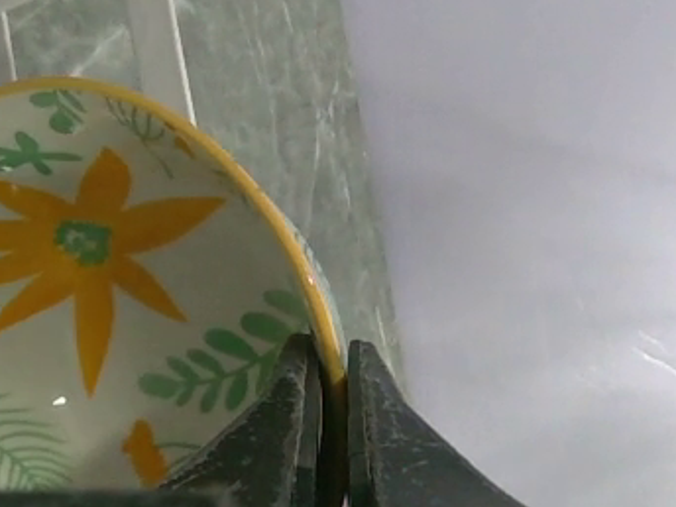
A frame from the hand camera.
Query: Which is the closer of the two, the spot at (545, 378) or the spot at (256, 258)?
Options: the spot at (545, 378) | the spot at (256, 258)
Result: the spot at (256, 258)
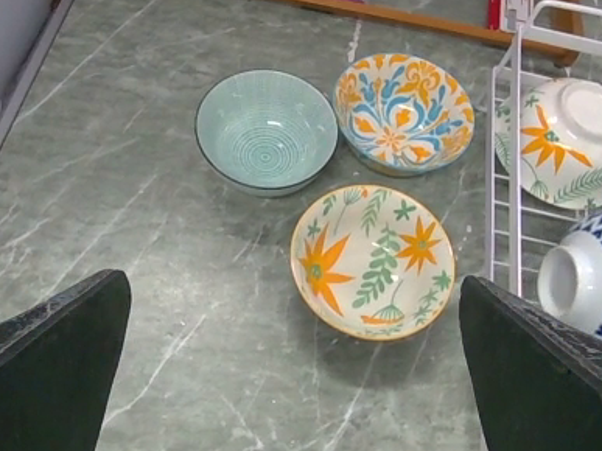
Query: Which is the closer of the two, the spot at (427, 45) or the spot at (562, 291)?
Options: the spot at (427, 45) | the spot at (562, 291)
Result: the spot at (562, 291)
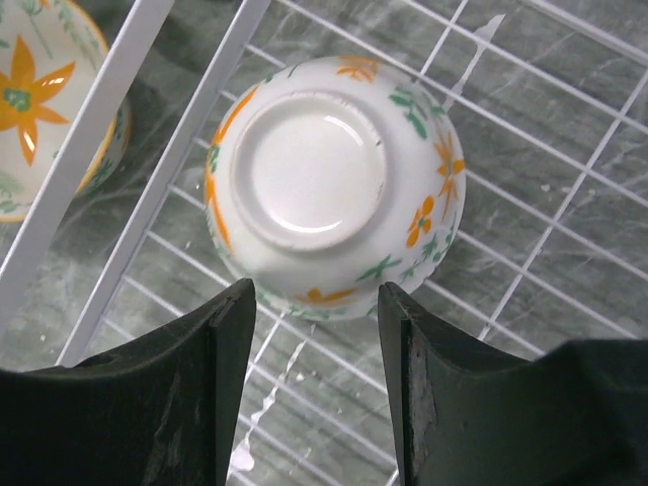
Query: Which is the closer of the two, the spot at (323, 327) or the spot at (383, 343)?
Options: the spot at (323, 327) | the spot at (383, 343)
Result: the spot at (383, 343)
